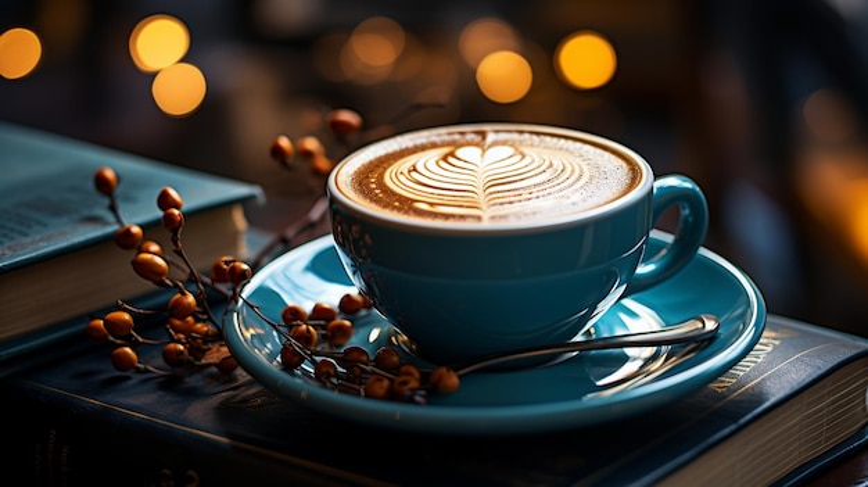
What is the longest measurement of the coffee crema? Answer in a sentence.
=> Lengthwise, the coffee crema comes in at around 3.6 inches.
How far are the saucer at [506, 390] and the spoon at [609, 342] from each other? Reply in plain English.
=> Straight-line distance, the saucer at [506, 390] to the spoon at [609, 342]: 1.4 inches.
If you measured the teal ceramic cup at [502, 232] with a tape, what would you get along its longest side? Answer in a sentence.
=> Tip to tip, the teal ceramic cup at [502, 232] measures about 4.2 inches.
Before I go further, how long is the saucer at [506, 390]? Answer in a sentence.
=> At full length, the saucer at [506, 390] measures close to 6.0 inches.
